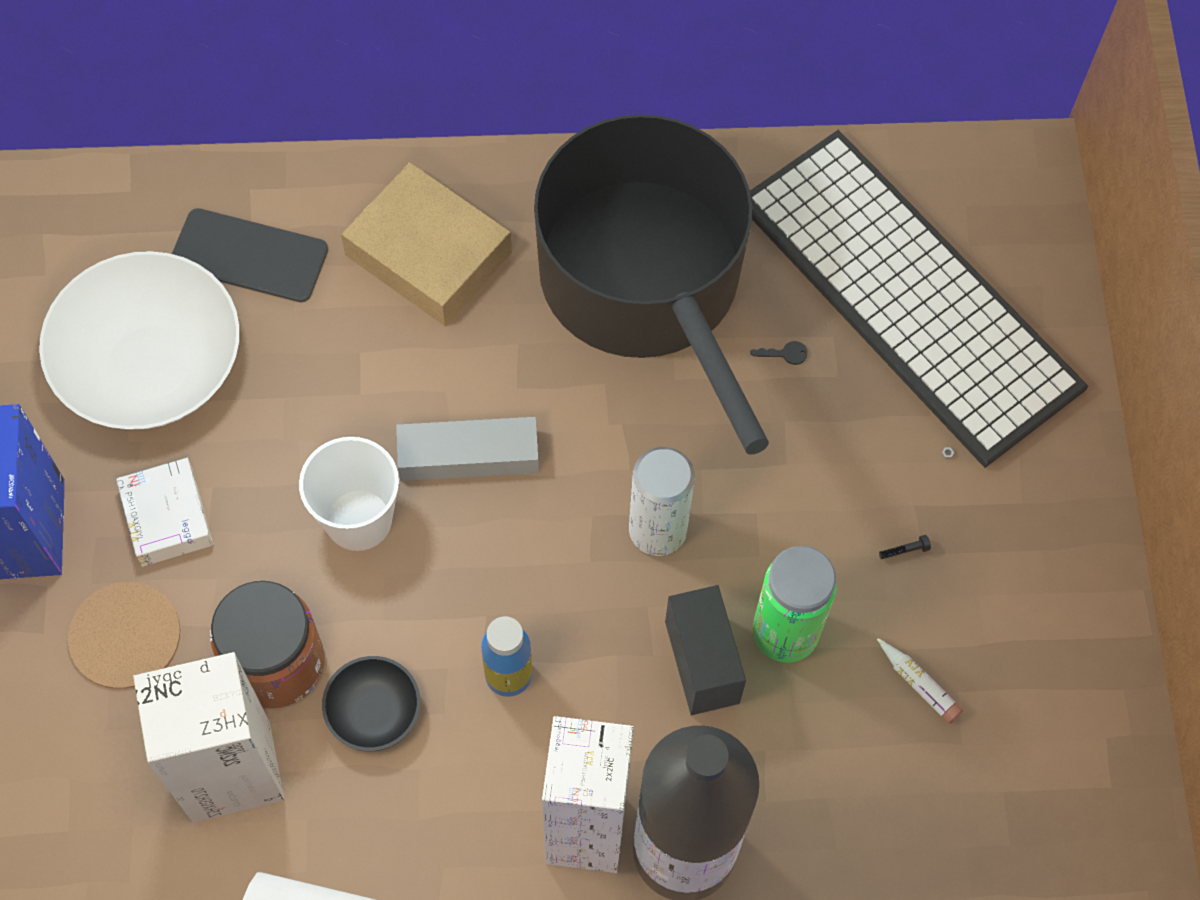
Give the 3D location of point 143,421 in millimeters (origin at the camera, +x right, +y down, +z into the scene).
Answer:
(-420, -26, 1832)

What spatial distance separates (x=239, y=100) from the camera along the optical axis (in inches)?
114.51

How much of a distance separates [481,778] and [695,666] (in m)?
0.212

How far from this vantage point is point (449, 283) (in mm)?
1871

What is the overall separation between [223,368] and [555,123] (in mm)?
1165

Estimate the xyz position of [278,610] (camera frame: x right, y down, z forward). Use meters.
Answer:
(-0.270, 0.135, 1.676)

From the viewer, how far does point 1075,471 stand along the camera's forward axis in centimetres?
184.9

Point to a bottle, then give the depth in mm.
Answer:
(693, 811), 1454 mm

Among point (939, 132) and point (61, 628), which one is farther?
point (939, 132)

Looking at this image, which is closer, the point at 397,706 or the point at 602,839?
the point at 602,839

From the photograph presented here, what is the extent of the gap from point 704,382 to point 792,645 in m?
0.290

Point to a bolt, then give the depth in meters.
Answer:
(907, 548), 1.804 meters

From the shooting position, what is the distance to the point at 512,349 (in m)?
1.892

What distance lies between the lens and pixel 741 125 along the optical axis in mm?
2903

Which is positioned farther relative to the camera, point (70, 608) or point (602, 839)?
point (70, 608)

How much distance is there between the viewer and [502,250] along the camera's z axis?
1907mm

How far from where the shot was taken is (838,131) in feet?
6.489

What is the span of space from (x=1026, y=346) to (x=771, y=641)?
39.8cm

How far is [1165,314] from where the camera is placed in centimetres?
173.6
